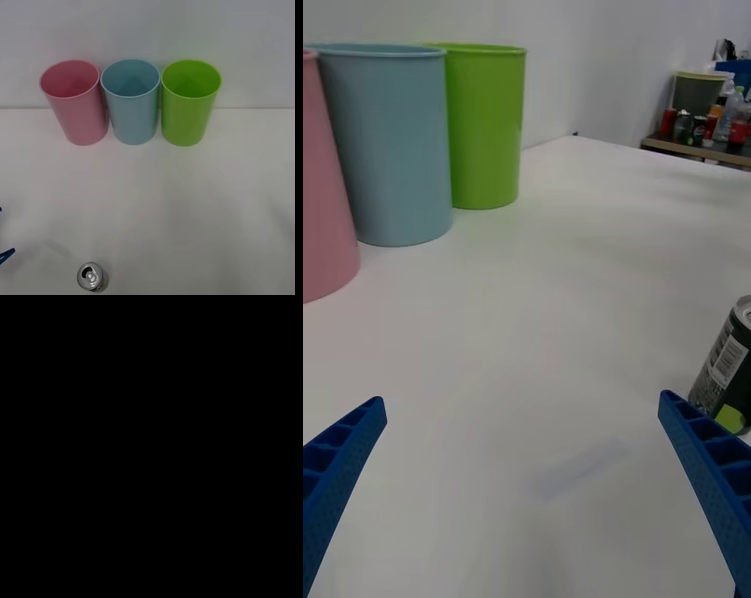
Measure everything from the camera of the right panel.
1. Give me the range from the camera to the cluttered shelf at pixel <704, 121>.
About 148.4 cm
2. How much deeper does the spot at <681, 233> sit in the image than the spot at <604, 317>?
About 17.5 cm
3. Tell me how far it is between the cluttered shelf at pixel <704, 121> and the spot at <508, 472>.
About 166.9 cm
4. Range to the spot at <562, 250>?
About 52.1 cm
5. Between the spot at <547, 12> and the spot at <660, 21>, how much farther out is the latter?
About 49.5 cm
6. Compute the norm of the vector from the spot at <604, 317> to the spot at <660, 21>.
About 138.4 cm
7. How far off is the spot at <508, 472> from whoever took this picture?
About 25.8 cm
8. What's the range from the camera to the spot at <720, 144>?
About 154.3 cm
